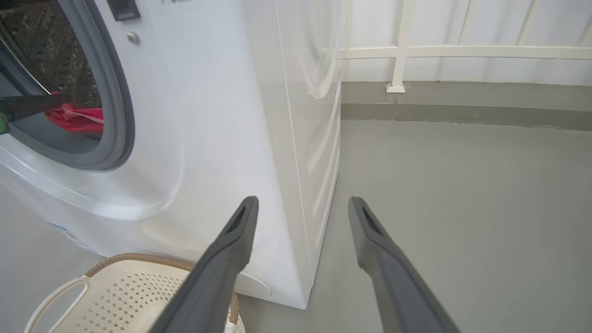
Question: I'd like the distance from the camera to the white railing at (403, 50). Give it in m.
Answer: 0.922

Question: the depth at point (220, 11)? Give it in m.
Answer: 0.123

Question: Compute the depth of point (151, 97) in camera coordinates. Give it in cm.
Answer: 20.0

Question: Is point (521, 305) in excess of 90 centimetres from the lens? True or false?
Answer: False.

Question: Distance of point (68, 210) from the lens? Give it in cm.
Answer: 40.0

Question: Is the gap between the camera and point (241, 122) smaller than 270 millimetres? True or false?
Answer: True.

